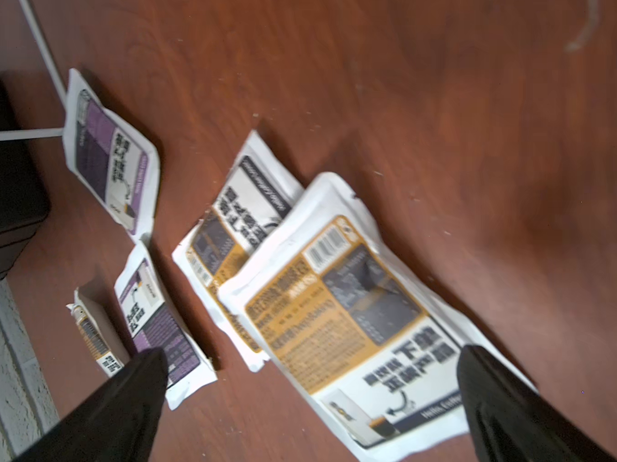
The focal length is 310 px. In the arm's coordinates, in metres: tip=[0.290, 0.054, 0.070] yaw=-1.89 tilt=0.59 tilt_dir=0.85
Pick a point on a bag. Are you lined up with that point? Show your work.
Bag: pixel (363, 338)
Going straight down, the gripper lands at: (371, 293)
Gap right in the picture ≈ -0.003 m
Gap up in the picture ≈ -0.023 m
Picture right, in the arm's axes = (cos(yaw), sin(yaw)) = (cos(-1.89), sin(-1.89)) = (-0.314, -0.949)
Picture up, in the arm's axes = (-sin(yaw), cos(yaw)) = (0.949, -0.314)
Move = gap right * picture right + gap up * picture up = -0.003 * (-0.314, -0.949) + (-0.023) * (0.949, -0.314) = (-0.021, 0.010) m
Goal = tip + move = (0.290, 0.054) + (-0.021, 0.010) = (0.269, 0.064) m
Length of the move = sqrt((-0.021)^2 + 0.010^2) = 0.023 m
Lined up (within 0.02 m)? 0.023 >= 0.02, so no
